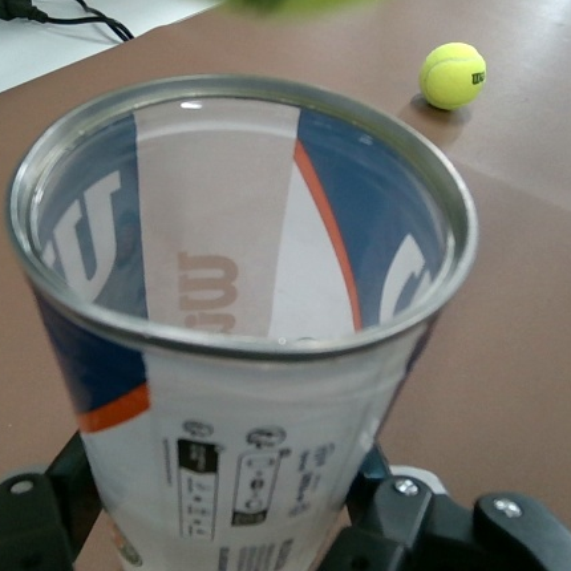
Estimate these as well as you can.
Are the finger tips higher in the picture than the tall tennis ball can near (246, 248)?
No.

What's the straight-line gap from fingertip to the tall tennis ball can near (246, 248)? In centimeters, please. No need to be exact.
Around 7 cm.

